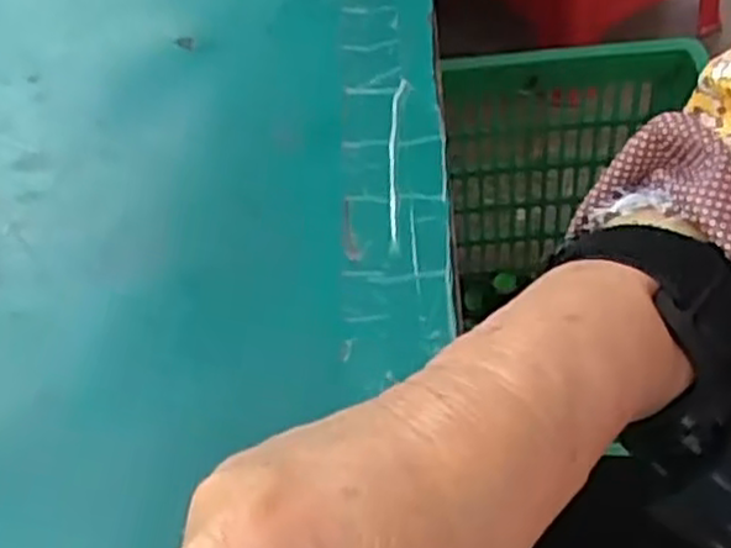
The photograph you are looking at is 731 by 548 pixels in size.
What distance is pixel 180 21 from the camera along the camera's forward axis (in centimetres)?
50.0

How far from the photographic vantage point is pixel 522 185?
3.355 feet

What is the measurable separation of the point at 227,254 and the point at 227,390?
68 millimetres

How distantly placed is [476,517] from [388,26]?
34.4cm

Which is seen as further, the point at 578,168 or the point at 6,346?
the point at 578,168

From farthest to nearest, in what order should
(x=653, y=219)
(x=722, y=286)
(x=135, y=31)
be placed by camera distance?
(x=135, y=31) > (x=653, y=219) > (x=722, y=286)

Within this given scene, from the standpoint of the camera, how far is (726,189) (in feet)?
0.81

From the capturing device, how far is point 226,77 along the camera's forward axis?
0.47 m

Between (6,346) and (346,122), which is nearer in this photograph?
(6,346)

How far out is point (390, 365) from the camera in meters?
0.34

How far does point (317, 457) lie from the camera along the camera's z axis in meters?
0.19

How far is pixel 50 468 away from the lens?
334 mm

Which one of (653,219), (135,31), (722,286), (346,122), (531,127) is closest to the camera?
(722,286)

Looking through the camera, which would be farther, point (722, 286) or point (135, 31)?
point (135, 31)

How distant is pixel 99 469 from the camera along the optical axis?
0.33m

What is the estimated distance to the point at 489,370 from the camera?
215 mm

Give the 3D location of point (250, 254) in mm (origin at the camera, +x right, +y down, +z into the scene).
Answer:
(-50, -8, 384)

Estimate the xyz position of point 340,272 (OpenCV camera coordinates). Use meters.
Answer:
(-0.010, -0.001, 0.372)

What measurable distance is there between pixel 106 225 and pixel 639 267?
25.3 centimetres

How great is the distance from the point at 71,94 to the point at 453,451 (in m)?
0.36

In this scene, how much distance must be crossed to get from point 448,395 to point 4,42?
1.322 ft

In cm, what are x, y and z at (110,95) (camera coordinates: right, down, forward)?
(-13.3, -9.4, 46.5)

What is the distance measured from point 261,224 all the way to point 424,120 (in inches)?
3.79
